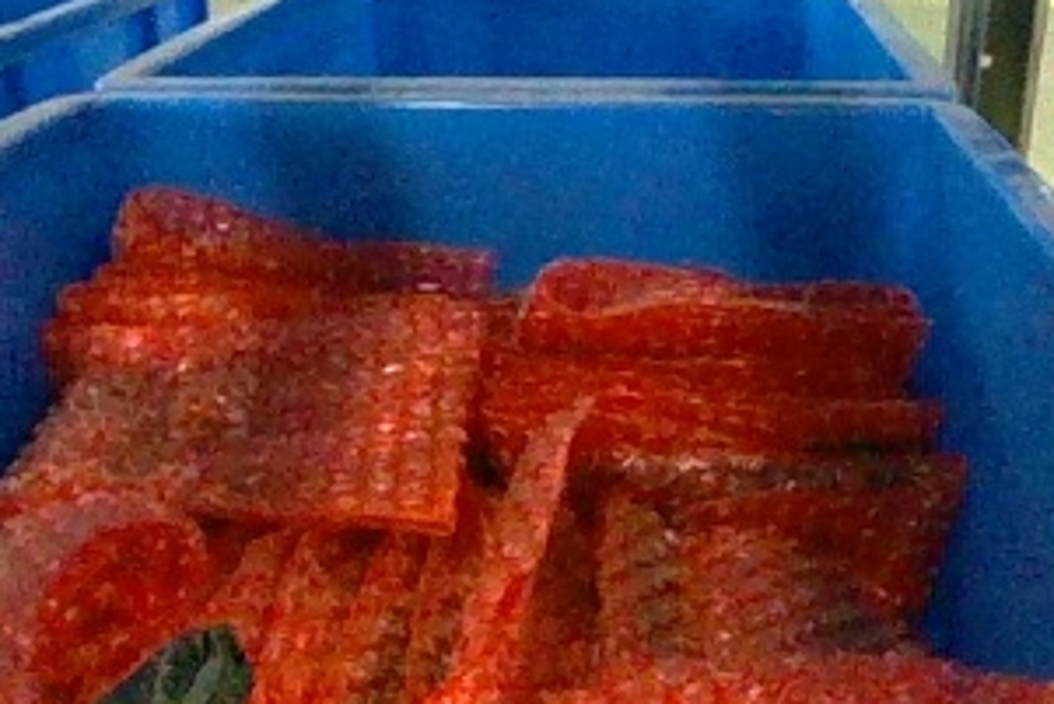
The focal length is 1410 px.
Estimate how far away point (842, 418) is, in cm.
46.0
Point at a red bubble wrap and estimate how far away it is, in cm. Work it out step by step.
Location: (831, 337)
Edge pixels: (527, 309), (921, 345)
Apparent size = √((921 - 527)² + (345 - 309)²) = 396 px
Physical size ≈ 13.3 cm
Depth = focal length · physical size / apparent size = 1410 · 13.3 / 396 = 47.4 cm
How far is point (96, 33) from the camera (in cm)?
78.7
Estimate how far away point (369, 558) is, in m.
0.386
